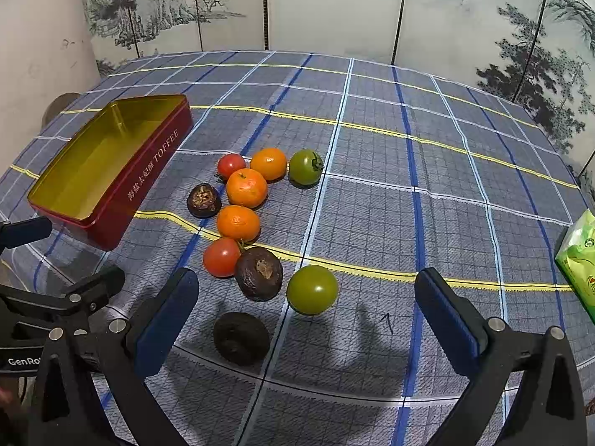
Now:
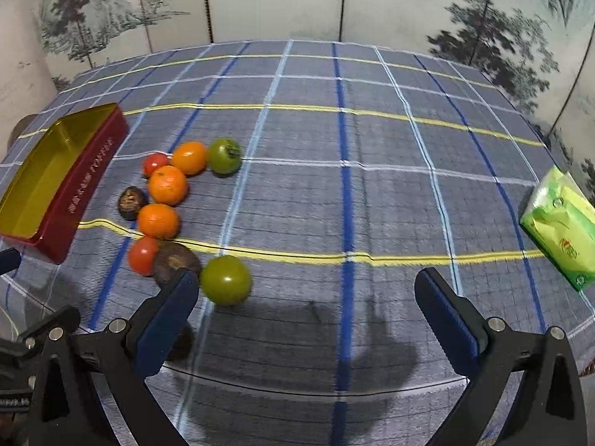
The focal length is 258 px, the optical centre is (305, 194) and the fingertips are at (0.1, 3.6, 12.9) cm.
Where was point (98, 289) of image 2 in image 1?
[160, 284]
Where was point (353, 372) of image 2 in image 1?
[418, 380]
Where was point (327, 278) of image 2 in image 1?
[402, 294]
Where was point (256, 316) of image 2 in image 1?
[335, 325]
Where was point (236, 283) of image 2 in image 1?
[326, 293]
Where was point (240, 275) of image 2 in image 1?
[331, 285]
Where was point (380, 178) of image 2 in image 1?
[445, 206]
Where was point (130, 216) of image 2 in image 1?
[202, 213]
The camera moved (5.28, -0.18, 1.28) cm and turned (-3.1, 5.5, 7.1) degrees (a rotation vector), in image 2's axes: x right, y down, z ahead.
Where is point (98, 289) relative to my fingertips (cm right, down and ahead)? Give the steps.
Same point in image 1: (160, 284)
Lens distortion: too large to triangulate
Estimated depth: about 16.2 cm
Right of the camera: about -18.5 cm
Down from the camera: about 8.4 cm
Offset = (right, down, depth) - fingertips = (-18.5, 8.4, 16.2) - (0.1, 3.6, 12.9) = (-18.6, 4.8, 3.3) cm
Is that point where the fingertips would close? no
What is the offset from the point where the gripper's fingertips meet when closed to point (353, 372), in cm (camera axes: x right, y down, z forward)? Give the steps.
Same point in image 1: (418, 380)
Lens distortion: too large to triangulate
Estimated depth: about 14.3 cm
Right of the camera: about 3.2 cm
Down from the camera: about 12.2 cm
Offset = (right, down, depth) - fingertips = (3.2, 12.2, 14.3) - (0.1, 3.6, 12.9) = (3.1, 8.6, 1.4) cm
Is that point where the fingertips would close? no
